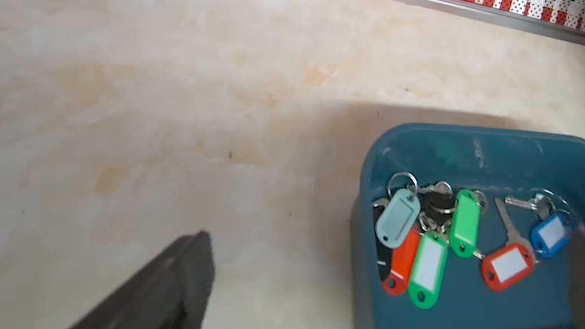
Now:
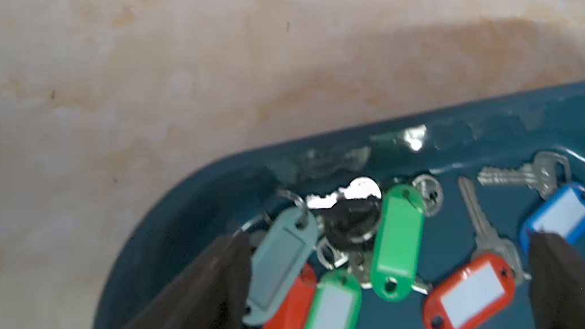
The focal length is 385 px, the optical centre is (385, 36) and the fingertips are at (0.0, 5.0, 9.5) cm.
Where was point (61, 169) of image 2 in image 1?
[249, 208]
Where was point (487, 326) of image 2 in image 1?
[518, 284]
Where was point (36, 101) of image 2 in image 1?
[219, 158]
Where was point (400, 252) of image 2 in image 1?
[467, 229]
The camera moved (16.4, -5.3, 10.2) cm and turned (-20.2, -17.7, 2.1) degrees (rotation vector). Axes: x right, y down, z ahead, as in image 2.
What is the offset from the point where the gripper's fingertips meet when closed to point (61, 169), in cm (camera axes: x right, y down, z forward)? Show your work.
Match in image 1: (249, 208)
Lens distortion: small
Without the rotation = (249, 208) rotated by (20.2, 17.7, -2.1) degrees = (383, 59)
Shift in x = 383 - 61 = 322 px
Pixels from centre = 383 - 385 = -2 px
Depth = (focal length * move right - pixels from centre * move ahead) / shift = (385 * 16.4 - (-2) * 10.2) / 322 = (6314 - (-20.4)) / 322 = 6334.4 / 322 = 19.7 cm
Right of the camera ~ -16.7 cm
Down from the camera ~ 6.4 cm
Offset = (right, down, depth) - fingertips = (-16.7, 6.4, 19.7) - (0.0, 5.0, 9.5) = (-16.7, 1.4, 10.2) cm
Is that point where the fingertips would close? no
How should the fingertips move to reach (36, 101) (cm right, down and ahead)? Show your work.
Match in image 1: (219, 158)
Lens distortion: small
Without the rotation = (219, 158) rotated by (20.2, 17.7, -2.1) degrees = (354, 17)
Shift in x = 354 - 36 = 318 px
Pixels from centre = 354 - 385 = -31 px
Depth = (focal length * move right - pixels from centre * move ahead) / shift = (385 * 16.4 - (-31) * 10.2) / 318 = (6314 - (-316.2)) / 318 = 6630.2 / 318 = 20.8 cm
Right of the camera ~ -19.0 cm
Down from the camera ~ 3.3 cm
Offset = (right, down, depth) - fingertips = (-19.0, 3.3, 20.8) - (0.0, 5.0, 9.5) = (-19.0, -1.7, 11.3) cm
Is that point where the fingertips would close? no
